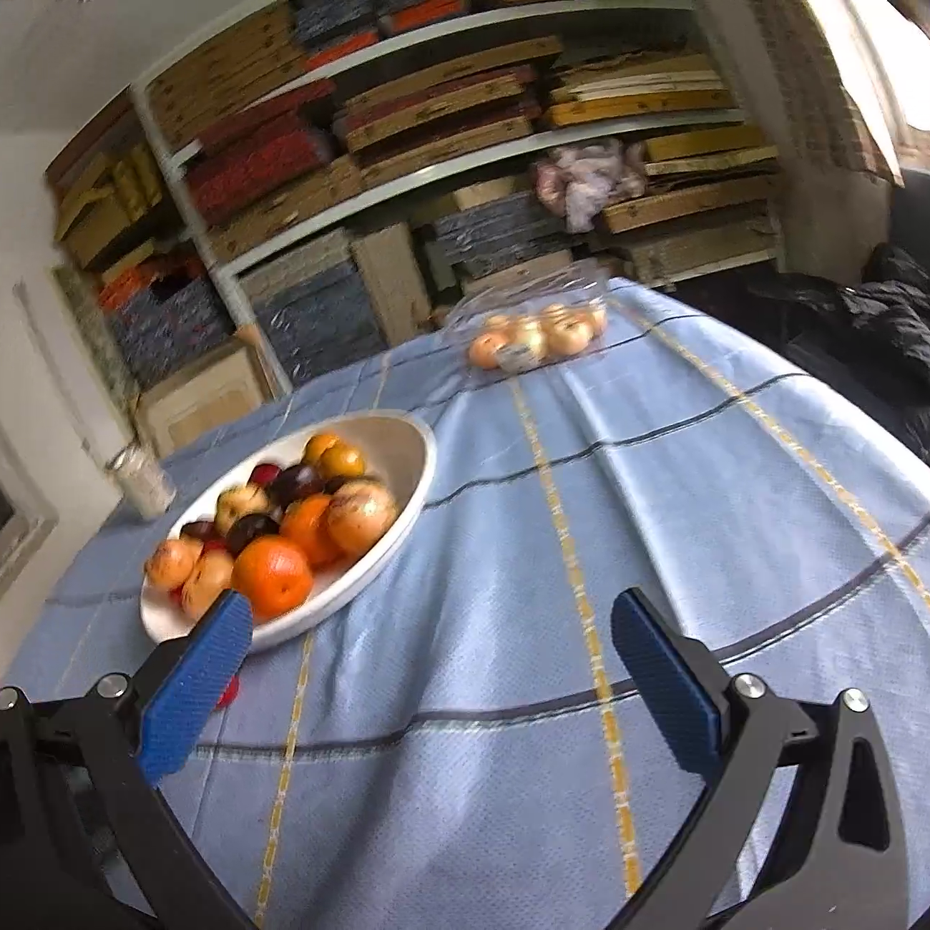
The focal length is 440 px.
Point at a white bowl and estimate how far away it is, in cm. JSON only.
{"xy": [399, 447], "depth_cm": 34.0}
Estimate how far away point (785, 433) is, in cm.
20.7
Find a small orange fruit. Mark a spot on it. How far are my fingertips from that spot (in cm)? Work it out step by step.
Where the fingertips would meet: at (434, 592), depth ~ 12.9 cm
Small orange fruit: at (303, 524), depth ~ 25.9 cm
Forward = object depth - fingertip depth = 25.9 - 12.9 = 13.0 cm
Right of the fingertips ~ -7.8 cm
Down from the fingertips ~ -0.4 cm
Distance = sqrt(forward**2 + right**2 + down**2) = sqrt(13.0**2 + (-7.8)**2 + (-0.4)**2) = 15.2 cm
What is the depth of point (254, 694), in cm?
21.4
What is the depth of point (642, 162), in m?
0.941
